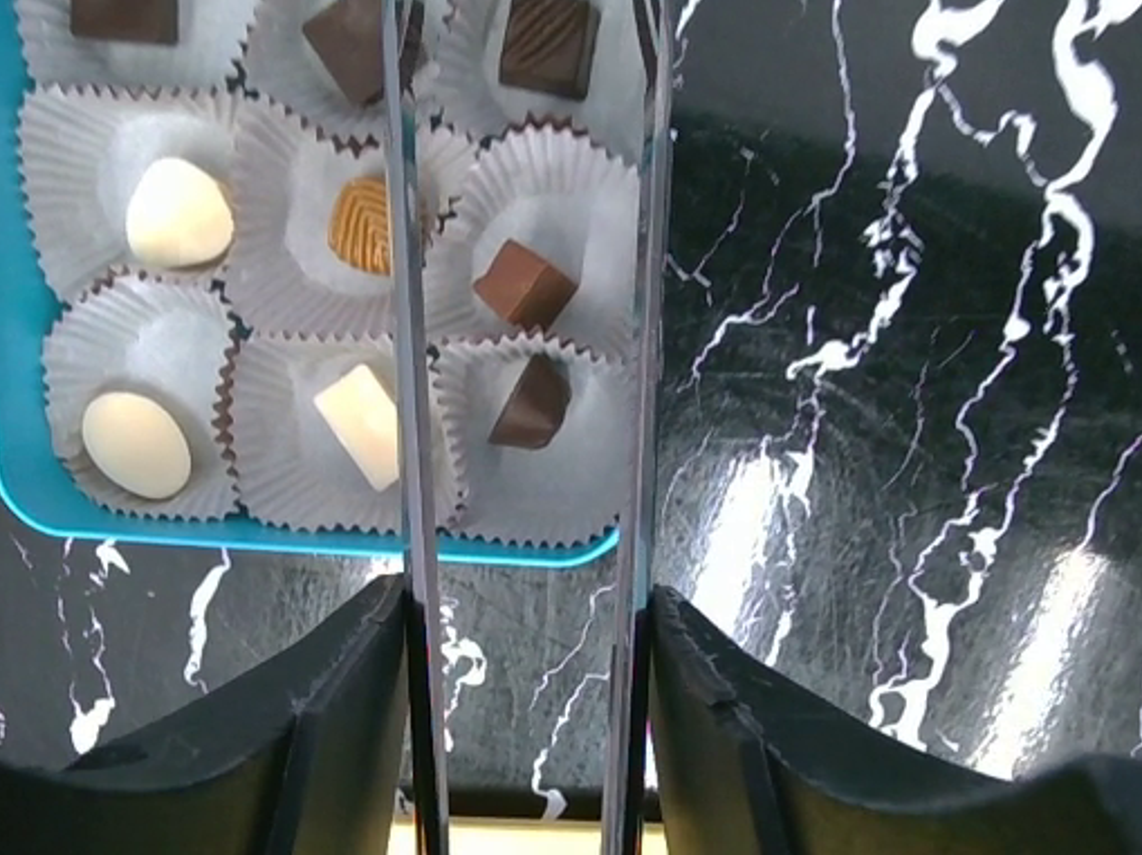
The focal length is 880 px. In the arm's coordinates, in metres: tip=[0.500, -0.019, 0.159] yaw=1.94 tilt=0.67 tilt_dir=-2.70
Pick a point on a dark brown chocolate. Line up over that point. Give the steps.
Dark brown chocolate: at (535, 409)
Where the gripper would land: (560, 472)
Gap right in the picture ≈ -0.008 m
Gap up in the picture ≈ 0.021 m
Picture right, in the arm's axes = (cos(yaw), sin(yaw)) = (cos(1.94), sin(1.94)) = (-0.361, 0.933)
Picture up, in the arm's axes = (-sin(yaw), cos(yaw)) = (-0.933, -0.361)
Move = gap right × picture right + gap up × picture up = -0.008 × (-0.361, 0.933) + 0.021 × (-0.933, -0.361) = (-0.017, -0.015) m
Target = tip + move = (0.500, -0.019) + (-0.017, -0.015) = (0.483, -0.034) m
Length of the move = √((-0.017)² + (-0.015)²) = 0.023 m
Lined up before the move (within 0.02 m)? 0.023 ≥ 0.02, so no
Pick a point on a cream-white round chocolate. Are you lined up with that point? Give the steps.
Cream-white round chocolate: at (137, 447)
Where the gripper would land: (560, 472)
Gap right in the picture ≈ -0.137 m
Gap up in the picture ≈ 0.005 m
Picture right, in the arm's axes = (cos(yaw), sin(yaw)) = (cos(1.94), sin(1.94)) = (-0.361, 0.933)
Picture up, in the arm's axes = (-sin(yaw), cos(yaw)) = (-0.933, -0.361)
Move = gap right × picture right + gap up × picture up = -0.137 × (-0.361, 0.933) + 0.005 × (-0.933, -0.361) = (0.045, -0.130) m
Target = tip + move = (0.500, -0.019) + (0.045, -0.130) = (0.545, -0.149) m
Length of the move = √(0.045² + (-0.130)²) = 0.138 m
Lined up (within 0.02 m)? 0.138 ≥ 0.02, so no
